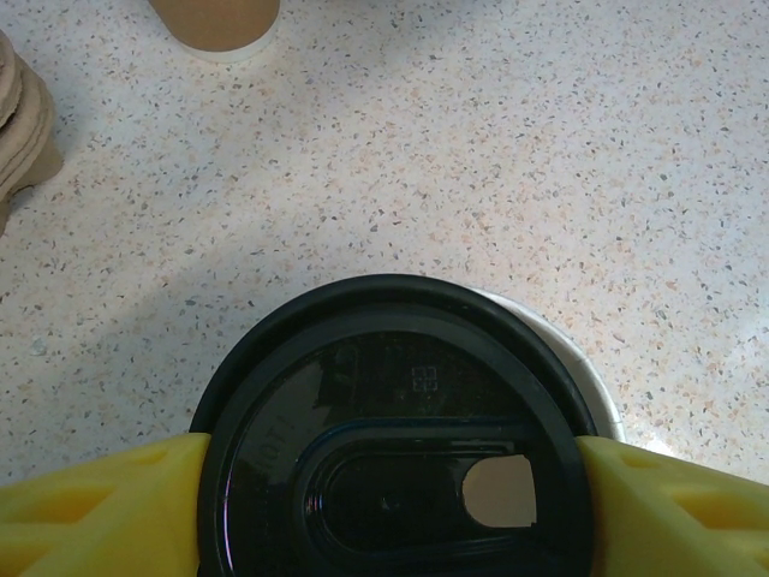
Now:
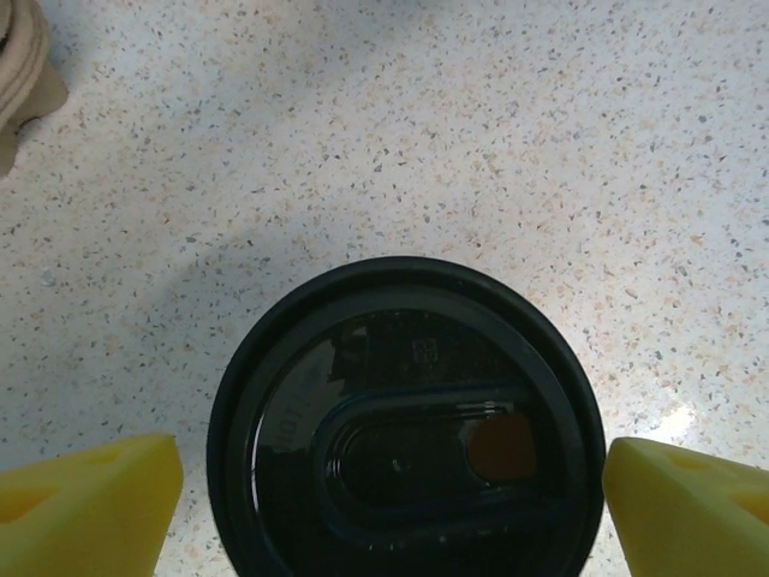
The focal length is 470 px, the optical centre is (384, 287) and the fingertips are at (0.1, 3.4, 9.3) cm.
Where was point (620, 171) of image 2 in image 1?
[597, 225]
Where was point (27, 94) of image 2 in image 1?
[30, 165]
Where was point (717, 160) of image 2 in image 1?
[681, 213]
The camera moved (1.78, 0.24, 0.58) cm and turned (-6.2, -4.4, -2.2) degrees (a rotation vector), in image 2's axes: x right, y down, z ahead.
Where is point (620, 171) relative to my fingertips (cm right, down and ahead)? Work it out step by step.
Same point in image 1: (597, 225)
Lens distortion: small
Corrected for the turn = (597, 225) rotated by (6.2, 4.4, 2.2) degrees = (650, 178)
Disparity in x = 650 - 620 = 30 px
Pixels from centre = 650 - 384 = 266 px
Depth = (focal length × move right - pixels from centre × move ahead) / disparity = (470 × 1.78 - 266 × 0.58) / 30 = (836.6 - 154.28) / 30 = 682.32 / 30 = 22.7 cm
Right of the camera ≈ 11.5 cm
Down from the camera ≈ -5.7 cm
Offset = (right, down, depth) - fingertips = (11.5, -5.7, 22.7) - (0.1, 3.4, 9.3) = (11.4, -9.1, 13.4) cm
If I closed now, would that point be between the fingertips? no
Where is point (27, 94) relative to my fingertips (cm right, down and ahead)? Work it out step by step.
Same point in image 1: (30, 165)
Lens distortion: small
Corrected for the turn = (30, 165) rotated by (6.2, 4.4, 2.2) degrees = (78, 104)
Disparity in x = 78 - 27 = 51 px
Pixels from centre = 78 - 384 = -306 px
Depth = (focal length × move right - pixels from centre × move ahead) / disparity = (470 × 1.78 - (-306) × 0.58) / 51 = (836.6 - (-177.48)) / 51 = 1014.08 / 51 = 19.9 cm
Right of the camera ≈ -15.4 cm
Down from the camera ≈ -8.3 cm
Offset = (right, down, depth) - fingertips = (-15.4, -8.3, 19.9) - (0.1, 3.4, 9.3) = (-15.5, -11.7, 10.6) cm
If I closed now, would that point be between the fingertips? no
